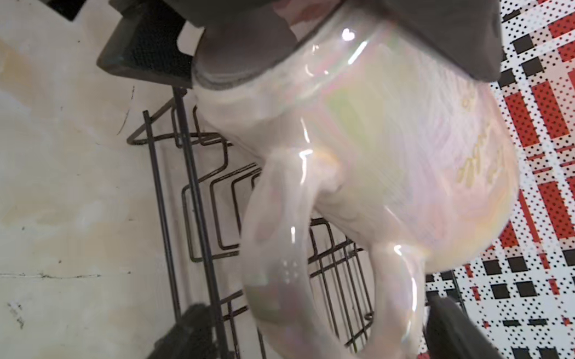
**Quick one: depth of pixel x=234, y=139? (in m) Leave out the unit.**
0.104

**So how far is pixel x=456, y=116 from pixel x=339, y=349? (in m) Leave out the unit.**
0.068

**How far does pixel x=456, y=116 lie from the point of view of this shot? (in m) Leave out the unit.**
0.103

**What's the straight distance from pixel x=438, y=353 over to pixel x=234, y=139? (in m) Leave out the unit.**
0.068

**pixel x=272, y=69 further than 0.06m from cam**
yes

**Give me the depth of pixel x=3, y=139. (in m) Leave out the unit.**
0.257

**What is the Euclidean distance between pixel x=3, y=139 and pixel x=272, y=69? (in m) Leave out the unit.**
0.249

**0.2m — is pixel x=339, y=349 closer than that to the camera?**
yes

